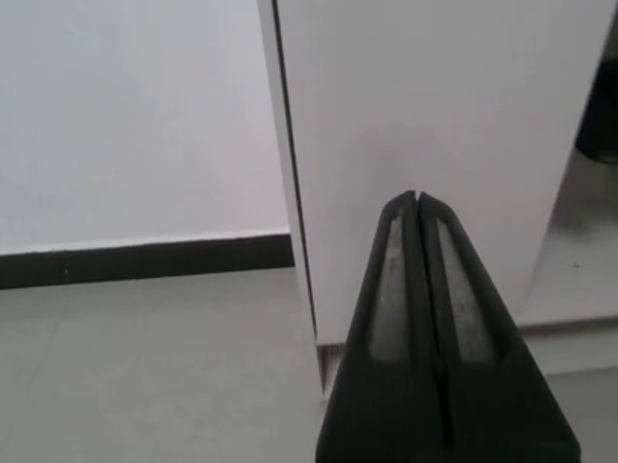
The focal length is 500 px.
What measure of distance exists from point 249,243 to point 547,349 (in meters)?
0.439

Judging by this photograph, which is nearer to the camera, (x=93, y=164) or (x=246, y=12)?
(x=246, y=12)

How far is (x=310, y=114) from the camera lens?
1.104 ft

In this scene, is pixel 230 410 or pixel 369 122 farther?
pixel 230 410

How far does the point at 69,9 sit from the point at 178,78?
0.393 feet

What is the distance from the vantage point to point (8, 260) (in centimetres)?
76.5

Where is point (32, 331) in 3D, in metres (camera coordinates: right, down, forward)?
(-0.379, 0.139, 0.746)

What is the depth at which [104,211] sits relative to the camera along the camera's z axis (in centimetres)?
71.8

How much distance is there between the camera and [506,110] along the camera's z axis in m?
0.343

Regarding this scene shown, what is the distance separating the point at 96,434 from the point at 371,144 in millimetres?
497

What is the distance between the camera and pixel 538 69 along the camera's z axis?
323mm

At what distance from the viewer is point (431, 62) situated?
0.317 meters

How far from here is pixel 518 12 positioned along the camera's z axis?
29.7 cm

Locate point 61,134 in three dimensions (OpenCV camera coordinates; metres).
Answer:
(-0.294, -0.117, 0.641)

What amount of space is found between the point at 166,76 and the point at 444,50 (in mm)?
377

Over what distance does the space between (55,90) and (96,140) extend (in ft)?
0.231

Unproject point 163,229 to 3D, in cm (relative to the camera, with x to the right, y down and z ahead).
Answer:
(-20.3, -0.3, 74.0)

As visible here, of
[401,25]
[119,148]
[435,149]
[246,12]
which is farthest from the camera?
[119,148]

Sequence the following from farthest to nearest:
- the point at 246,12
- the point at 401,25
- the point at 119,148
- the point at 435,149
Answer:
the point at 119,148 > the point at 246,12 > the point at 435,149 > the point at 401,25

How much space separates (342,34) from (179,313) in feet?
1.769

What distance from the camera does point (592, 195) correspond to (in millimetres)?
660

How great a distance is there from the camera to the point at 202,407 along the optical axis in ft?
2.071
